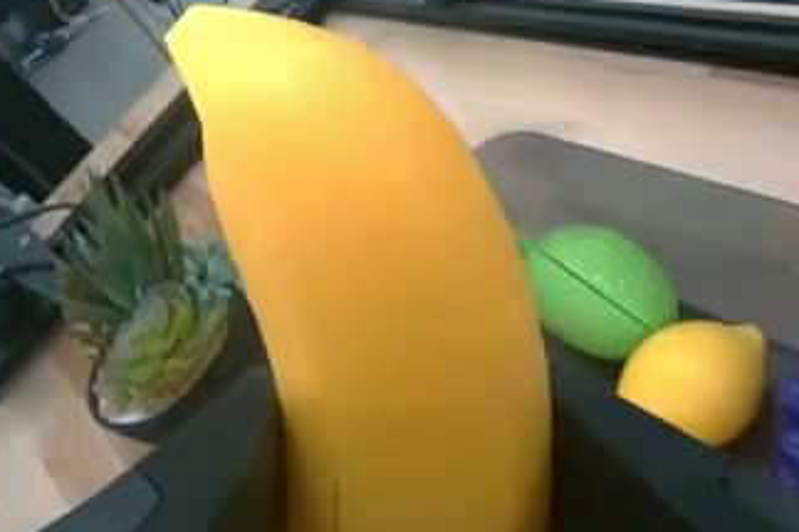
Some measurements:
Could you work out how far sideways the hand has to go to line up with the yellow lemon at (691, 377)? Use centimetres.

11.4 centimeters right.

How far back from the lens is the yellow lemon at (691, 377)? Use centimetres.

27.6 centimeters.

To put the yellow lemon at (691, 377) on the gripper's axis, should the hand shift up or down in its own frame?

Down.

